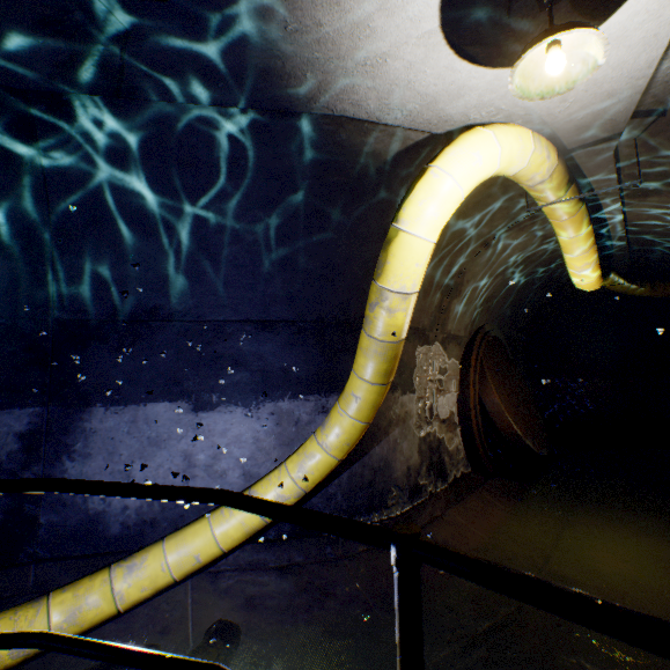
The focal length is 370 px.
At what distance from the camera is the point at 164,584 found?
3.65 metres

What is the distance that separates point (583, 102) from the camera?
2905mm

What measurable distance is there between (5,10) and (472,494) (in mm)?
7641

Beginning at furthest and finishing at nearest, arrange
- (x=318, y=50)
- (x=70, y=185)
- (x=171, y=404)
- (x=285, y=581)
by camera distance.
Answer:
1. (x=171, y=404)
2. (x=285, y=581)
3. (x=70, y=185)
4. (x=318, y=50)

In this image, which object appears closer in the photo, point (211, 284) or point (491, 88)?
point (491, 88)

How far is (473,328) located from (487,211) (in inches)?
116

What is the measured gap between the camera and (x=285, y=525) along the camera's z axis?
4.39 metres

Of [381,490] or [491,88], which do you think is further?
[381,490]

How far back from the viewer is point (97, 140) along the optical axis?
331 centimetres

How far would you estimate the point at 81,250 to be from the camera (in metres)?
3.99

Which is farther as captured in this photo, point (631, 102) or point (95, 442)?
point (95, 442)

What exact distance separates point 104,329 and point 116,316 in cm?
19

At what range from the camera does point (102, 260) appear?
4064mm

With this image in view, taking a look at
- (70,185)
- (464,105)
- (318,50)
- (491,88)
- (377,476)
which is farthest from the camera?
(377,476)

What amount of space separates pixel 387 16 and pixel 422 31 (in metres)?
0.26

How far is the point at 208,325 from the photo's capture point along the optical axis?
4.43m

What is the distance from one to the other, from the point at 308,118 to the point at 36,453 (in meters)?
4.41

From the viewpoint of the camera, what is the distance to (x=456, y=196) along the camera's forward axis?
2900 mm

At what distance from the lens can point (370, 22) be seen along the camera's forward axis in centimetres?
223

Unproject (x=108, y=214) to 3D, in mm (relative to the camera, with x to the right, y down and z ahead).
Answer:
(-2324, -1241, 3833)

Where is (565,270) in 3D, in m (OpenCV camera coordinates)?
(5.14, -1.45, 8.08)

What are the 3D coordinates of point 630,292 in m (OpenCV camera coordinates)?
(7.17, -1.05, 8.76)

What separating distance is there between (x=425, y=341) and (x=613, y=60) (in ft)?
12.8
